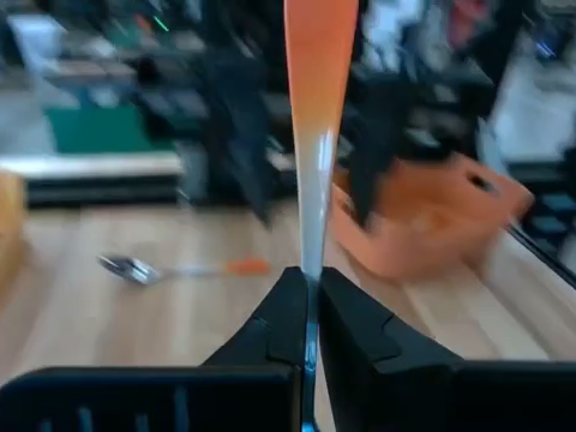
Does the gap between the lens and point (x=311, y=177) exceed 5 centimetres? Yes.
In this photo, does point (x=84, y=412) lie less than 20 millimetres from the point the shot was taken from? No.
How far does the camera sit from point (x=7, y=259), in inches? The camera is 15.1 inches from point (x=7, y=259).
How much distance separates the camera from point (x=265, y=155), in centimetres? I'd estimate 17.1 centimetres.
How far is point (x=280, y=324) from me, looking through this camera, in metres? Approximately 0.071 metres.
